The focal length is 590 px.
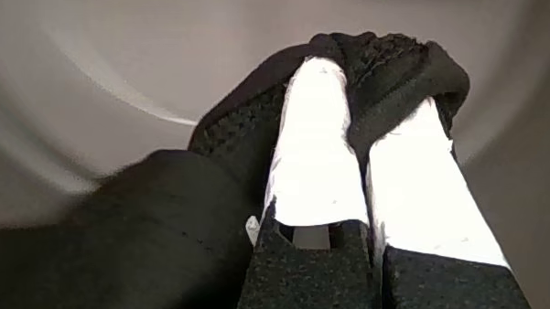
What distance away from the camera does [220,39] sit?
52.9cm

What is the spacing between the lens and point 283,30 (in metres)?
0.53

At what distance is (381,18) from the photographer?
20.12 inches

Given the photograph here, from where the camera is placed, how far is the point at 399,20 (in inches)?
20.14
